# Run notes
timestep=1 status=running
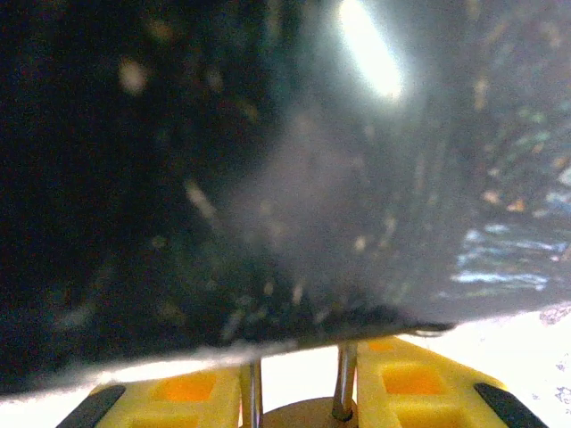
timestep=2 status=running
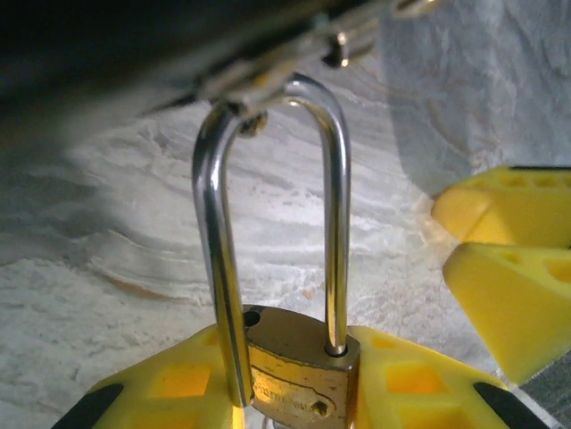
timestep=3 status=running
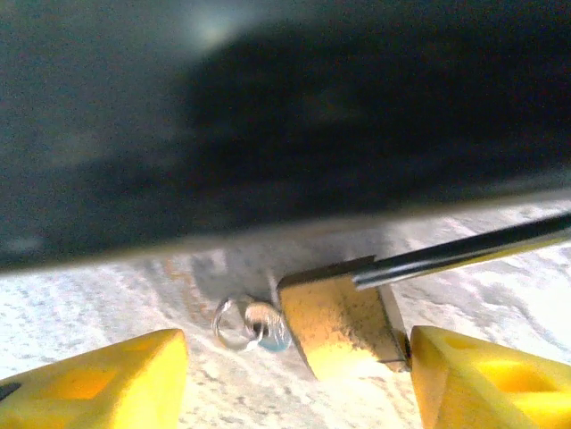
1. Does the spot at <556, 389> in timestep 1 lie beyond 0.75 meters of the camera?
Nope
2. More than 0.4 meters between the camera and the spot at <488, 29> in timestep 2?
Nope
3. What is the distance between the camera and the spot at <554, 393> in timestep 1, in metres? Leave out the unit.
0.546
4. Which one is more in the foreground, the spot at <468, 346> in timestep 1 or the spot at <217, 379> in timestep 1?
spot at <217, 379> in timestep 1
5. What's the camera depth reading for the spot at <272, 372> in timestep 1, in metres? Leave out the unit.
0.168
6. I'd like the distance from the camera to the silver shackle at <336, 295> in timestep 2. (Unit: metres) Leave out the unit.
0.064
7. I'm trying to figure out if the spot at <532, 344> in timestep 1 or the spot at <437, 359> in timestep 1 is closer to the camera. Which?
spot at <437, 359> in timestep 1
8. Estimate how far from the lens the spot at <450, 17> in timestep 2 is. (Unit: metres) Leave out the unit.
0.146
